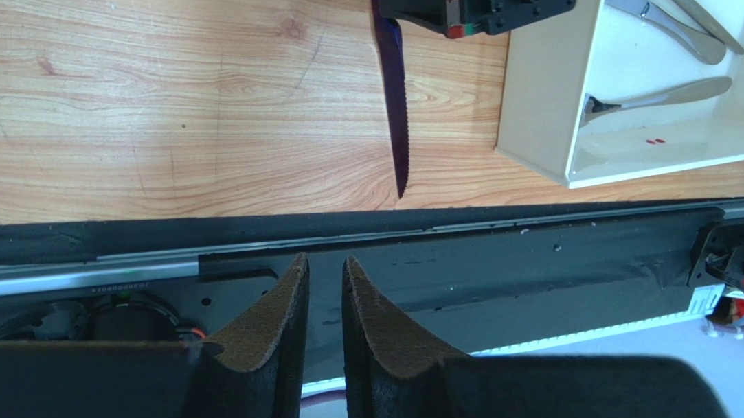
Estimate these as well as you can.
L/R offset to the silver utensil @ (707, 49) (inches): 12 right
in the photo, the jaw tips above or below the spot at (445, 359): above
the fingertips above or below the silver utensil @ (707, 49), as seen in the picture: below
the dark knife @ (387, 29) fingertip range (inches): 7
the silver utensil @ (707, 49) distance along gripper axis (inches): 9
